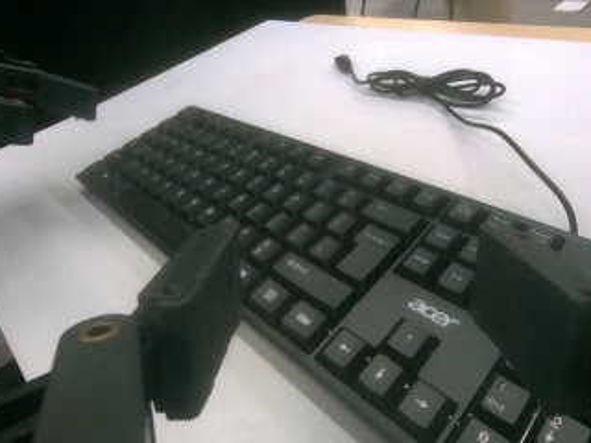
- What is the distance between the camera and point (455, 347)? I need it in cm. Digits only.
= 15.8
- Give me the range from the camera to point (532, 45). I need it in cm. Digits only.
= 38.4
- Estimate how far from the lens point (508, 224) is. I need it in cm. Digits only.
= 19.2
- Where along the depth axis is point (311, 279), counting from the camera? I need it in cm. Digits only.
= 20.0
